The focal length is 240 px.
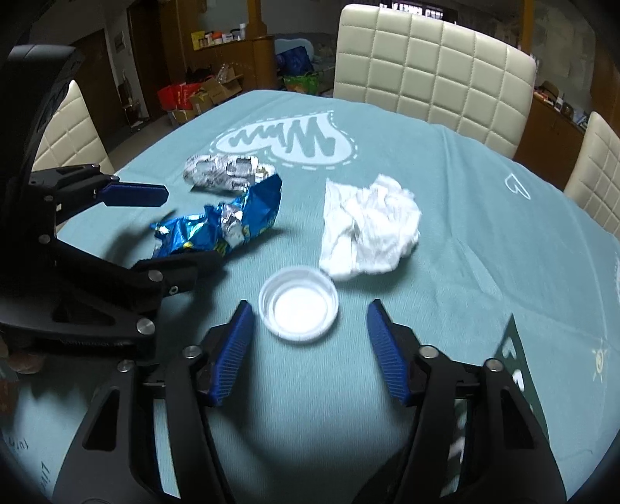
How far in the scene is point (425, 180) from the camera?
7.85 inches

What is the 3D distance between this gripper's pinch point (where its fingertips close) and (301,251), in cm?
4.1

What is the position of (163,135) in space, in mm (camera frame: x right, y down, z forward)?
(-1652, -1280, 2109)

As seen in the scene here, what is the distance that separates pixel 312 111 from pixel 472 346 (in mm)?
335

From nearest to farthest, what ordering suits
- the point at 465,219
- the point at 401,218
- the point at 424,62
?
the point at 401,218 < the point at 465,219 < the point at 424,62

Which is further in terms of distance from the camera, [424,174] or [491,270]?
[424,174]

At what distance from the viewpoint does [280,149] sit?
23.0 centimetres

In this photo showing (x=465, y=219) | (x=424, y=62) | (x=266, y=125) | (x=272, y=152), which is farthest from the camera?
(x=424, y=62)

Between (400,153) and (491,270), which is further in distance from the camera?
(400,153)

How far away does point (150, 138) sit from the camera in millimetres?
2118

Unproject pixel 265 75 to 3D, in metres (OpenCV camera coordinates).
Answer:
(-0.383, -1.506, 1.647)

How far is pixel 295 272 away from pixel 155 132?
3.185 meters

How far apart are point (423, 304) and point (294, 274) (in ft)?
0.255

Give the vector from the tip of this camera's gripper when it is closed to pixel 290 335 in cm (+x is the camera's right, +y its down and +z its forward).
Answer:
(-1.1, 0.6, -1.9)

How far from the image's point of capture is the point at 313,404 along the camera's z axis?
0.096m

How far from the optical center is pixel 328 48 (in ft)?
10.415

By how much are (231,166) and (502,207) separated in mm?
256

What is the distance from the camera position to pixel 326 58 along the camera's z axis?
284.6cm

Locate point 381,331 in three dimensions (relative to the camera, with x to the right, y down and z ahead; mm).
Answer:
(31, 36, 96)

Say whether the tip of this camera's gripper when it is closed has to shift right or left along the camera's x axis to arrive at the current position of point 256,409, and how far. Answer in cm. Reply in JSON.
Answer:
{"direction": "left", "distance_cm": 2.7}

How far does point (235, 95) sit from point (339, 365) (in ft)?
7.463

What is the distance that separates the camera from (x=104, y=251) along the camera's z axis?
152 mm

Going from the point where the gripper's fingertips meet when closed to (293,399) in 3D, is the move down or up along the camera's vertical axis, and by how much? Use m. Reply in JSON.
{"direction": "down", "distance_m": 0.035}

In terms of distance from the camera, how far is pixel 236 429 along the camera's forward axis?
0.284ft

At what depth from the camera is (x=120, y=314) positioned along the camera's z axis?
64 millimetres

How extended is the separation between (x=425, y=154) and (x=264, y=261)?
0.211 metres

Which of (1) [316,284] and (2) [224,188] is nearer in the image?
(1) [316,284]
